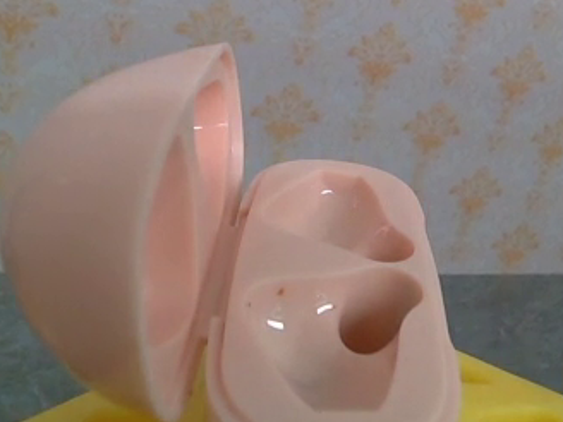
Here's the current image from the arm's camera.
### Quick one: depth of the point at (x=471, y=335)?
24.6 in

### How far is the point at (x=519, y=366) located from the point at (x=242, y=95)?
13.2 in

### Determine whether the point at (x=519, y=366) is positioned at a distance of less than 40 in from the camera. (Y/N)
Y

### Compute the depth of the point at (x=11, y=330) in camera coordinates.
20.3 in

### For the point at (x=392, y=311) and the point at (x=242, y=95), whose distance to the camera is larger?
the point at (x=242, y=95)

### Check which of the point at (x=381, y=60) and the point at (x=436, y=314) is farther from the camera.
the point at (x=381, y=60)

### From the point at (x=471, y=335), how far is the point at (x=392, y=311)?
23.1 in

